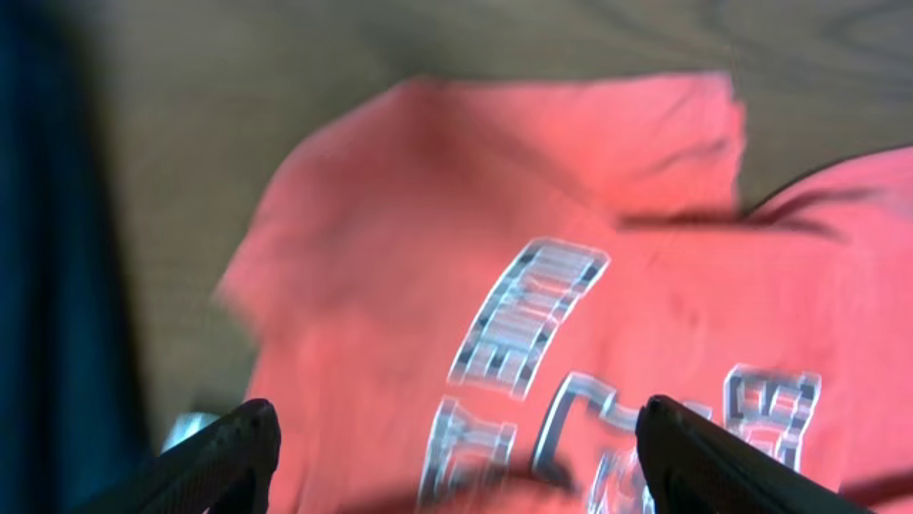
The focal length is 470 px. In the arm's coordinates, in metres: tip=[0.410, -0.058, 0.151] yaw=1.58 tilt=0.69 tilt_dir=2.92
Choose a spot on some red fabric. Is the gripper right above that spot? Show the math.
Red fabric: pixel (464, 173)
Spot straight below the gripper: (403, 381)
Offset right in the image ≈ 0.032 m
Offset up in the image ≈ 0.120 m
Image right, in the arm's axes = (cos(yaw), sin(yaw)) = (cos(1.58), sin(1.58)) = (-0.009, 1.000)
Image up, in the arm's axes = (-sin(yaw), cos(yaw)) = (-1.000, -0.009)
Move = offset right × image right + offset up × image up = 0.032 × (-0.009, 1.000) + 0.120 × (-1.000, -0.009) = (-0.120, 0.031) m
Target = tip + move = (0.410, -0.058) + (-0.120, 0.031) = (0.290, -0.027) m
Length of the move = √((-0.120)² + 0.031²) = 0.124 m
Lined up (within 0.02 m)? 0.124 ≥ 0.02, so no
